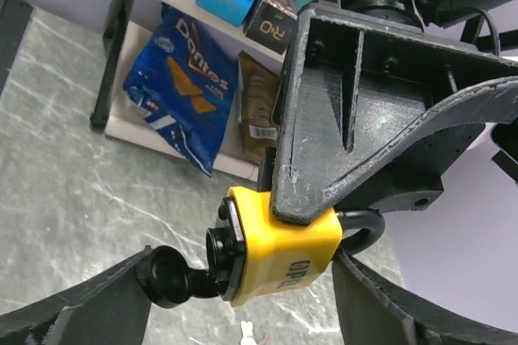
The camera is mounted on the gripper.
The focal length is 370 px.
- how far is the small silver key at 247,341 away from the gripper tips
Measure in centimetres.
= 34.9
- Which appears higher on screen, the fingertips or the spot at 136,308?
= the fingertips
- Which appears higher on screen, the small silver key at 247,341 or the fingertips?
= the fingertips
